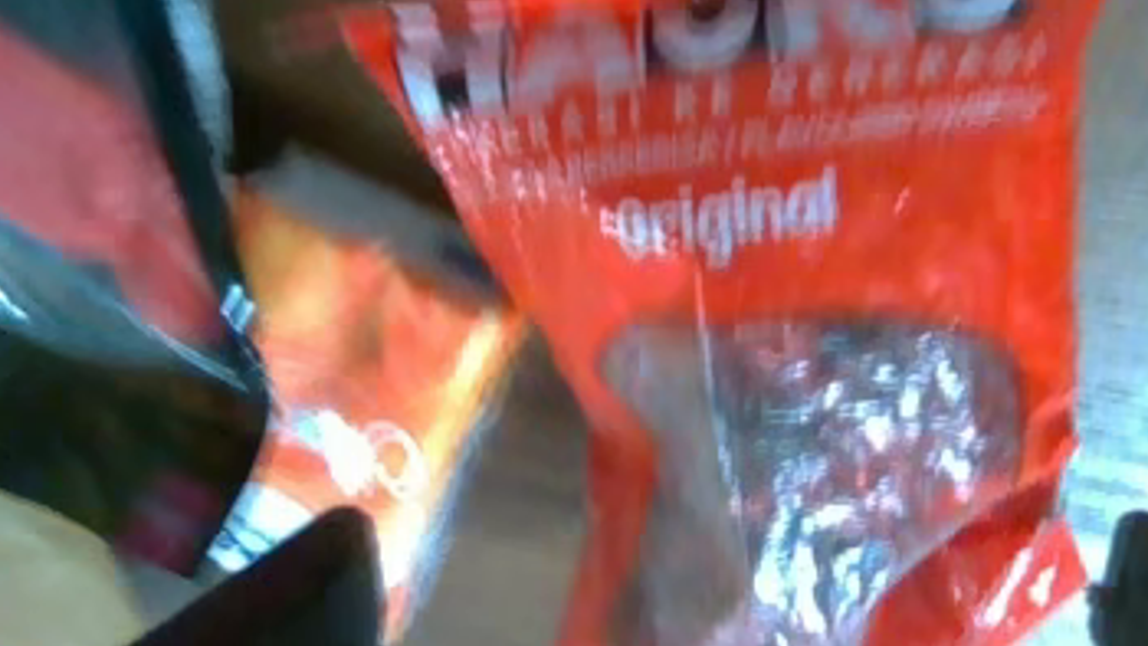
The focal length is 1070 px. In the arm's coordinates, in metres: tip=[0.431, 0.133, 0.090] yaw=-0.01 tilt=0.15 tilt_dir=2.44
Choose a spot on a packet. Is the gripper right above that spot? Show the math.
Packet: pixel (739, 109)
Going straight down, the gripper lands at: (784, 304)
Error right in the picture: about -0.006 m
Error up in the picture: about 0.026 m
Picture right, in the arm's axes = (cos(yaw), sin(yaw)) = (cos(-0.01), sin(-0.01)) = (1.000, -0.010)
Picture up, in the arm's axes = (-sin(yaw), cos(yaw)) = (0.010, 1.000)
Move = error right * picture right + error up * picture up = -0.006 * (1.000, -0.010) + 0.026 * (0.010, 1.000) = (-0.006, 0.026) m
Goal = tip + move = (0.431, 0.133) + (-0.006, 0.026) = (0.425, 0.159) m
Distance to move = sqrt((-0.006)^2 + 0.026^2) = 0.027 m
Lined up (within 0.02 m)? 0.027 >= 0.02, so no
